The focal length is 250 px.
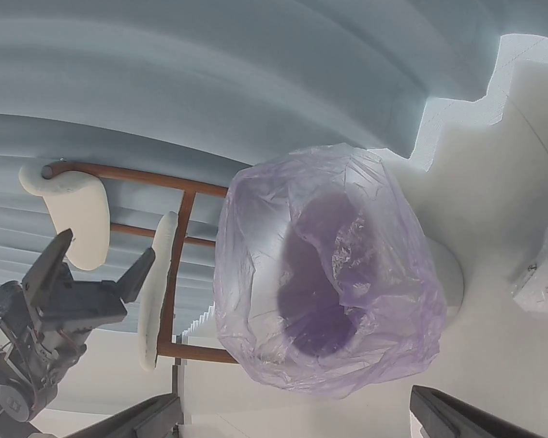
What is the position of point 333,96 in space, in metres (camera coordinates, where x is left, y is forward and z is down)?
(-0.096, 0.411, -0.211)

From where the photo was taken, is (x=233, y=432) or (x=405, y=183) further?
(x=233, y=432)

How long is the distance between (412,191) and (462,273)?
0.668 feet

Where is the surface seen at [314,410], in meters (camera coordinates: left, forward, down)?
(-0.103, 0.543, 0.510)

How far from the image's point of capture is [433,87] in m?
0.408

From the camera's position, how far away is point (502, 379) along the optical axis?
0.709 feet

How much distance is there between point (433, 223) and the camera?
41.5 cm

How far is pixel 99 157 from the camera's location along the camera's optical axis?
524 mm

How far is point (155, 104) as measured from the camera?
44.5 cm

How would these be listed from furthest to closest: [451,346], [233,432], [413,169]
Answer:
[233,432] → [413,169] → [451,346]

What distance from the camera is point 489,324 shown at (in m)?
0.268

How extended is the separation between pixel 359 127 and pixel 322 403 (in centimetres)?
65.2

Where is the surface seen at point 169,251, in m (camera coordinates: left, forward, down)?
(0.213, 0.493, 0.060)

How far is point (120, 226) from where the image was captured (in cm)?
77.4

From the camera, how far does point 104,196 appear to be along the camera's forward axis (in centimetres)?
63.0

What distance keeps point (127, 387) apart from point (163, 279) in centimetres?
367.1

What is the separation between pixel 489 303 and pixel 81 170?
0.829 metres

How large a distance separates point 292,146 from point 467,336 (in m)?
0.501

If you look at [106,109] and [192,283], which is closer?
[106,109]

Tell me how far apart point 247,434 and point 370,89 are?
1301 mm

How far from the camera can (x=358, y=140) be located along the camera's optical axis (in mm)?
585

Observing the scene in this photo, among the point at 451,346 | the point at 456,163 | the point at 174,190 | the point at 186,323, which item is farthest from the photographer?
the point at 186,323
